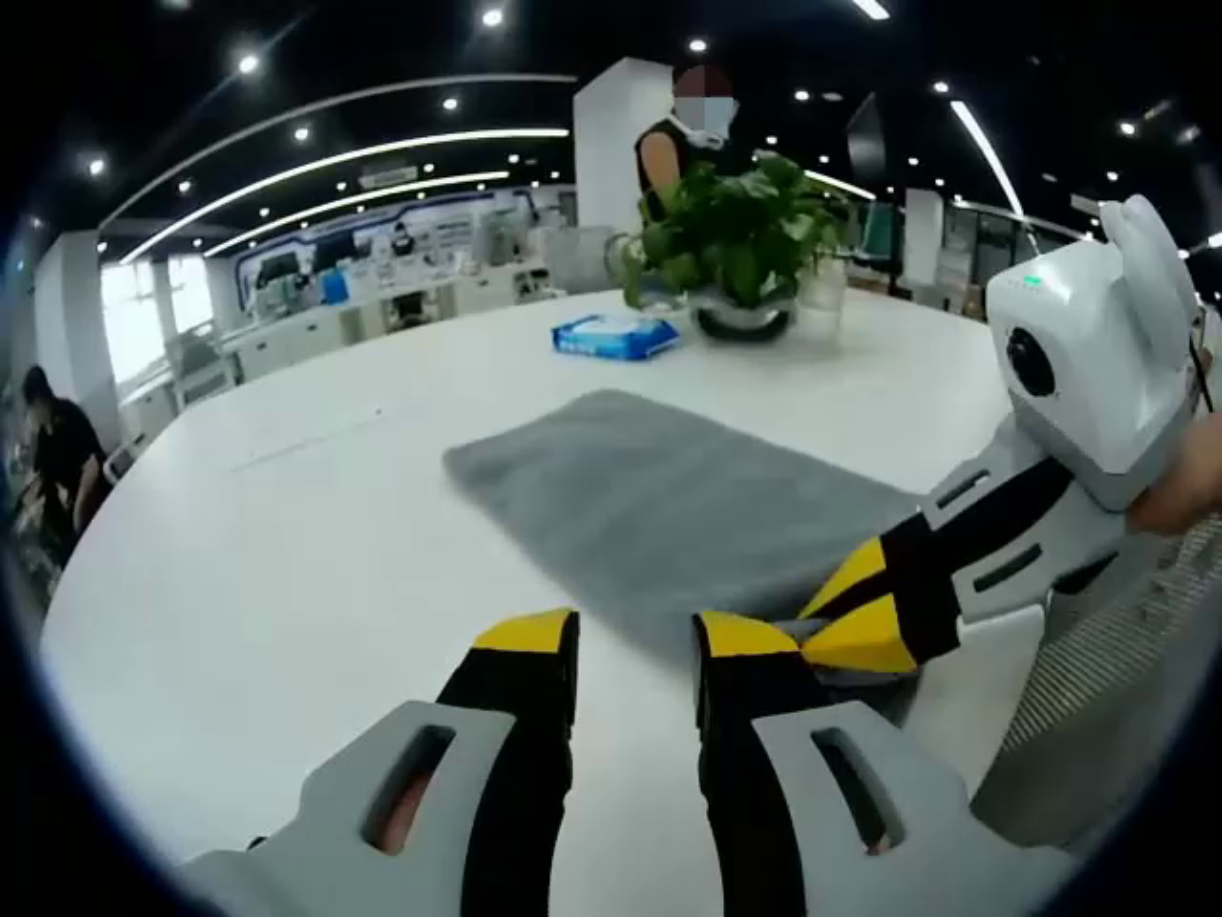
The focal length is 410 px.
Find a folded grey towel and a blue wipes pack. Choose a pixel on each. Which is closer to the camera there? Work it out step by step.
Folded grey towel: at (659, 503), depth ≈ 26.4 cm
Blue wipes pack: at (615, 337), depth ≈ 53.9 cm
Compare the depths: 26.4 < 53.9
Closer: folded grey towel
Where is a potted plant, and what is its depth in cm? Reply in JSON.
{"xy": [736, 230], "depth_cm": 49.2}
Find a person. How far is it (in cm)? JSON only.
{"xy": [690, 134], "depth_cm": 121.8}
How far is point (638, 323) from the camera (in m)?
0.583
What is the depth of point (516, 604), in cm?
20.0
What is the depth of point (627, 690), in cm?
15.5
